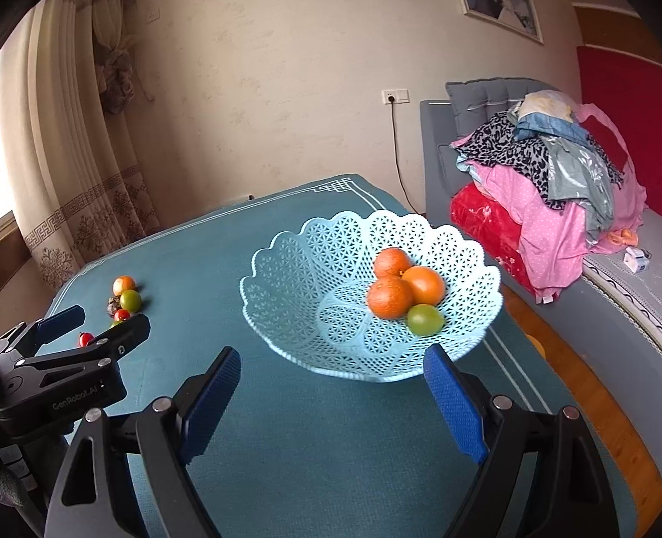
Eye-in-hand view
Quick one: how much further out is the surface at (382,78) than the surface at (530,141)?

by 0.413 meters

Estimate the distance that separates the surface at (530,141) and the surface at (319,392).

1.314 meters or so.

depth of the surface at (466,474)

It's about 0.117 meters away.

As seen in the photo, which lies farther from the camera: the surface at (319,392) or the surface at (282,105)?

That's the surface at (282,105).

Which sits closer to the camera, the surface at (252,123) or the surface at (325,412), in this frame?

Going with the surface at (325,412).

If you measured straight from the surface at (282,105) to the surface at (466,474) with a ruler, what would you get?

approx 1.556 meters

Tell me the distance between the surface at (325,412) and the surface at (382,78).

Roughly 1.673 meters in a straight line.

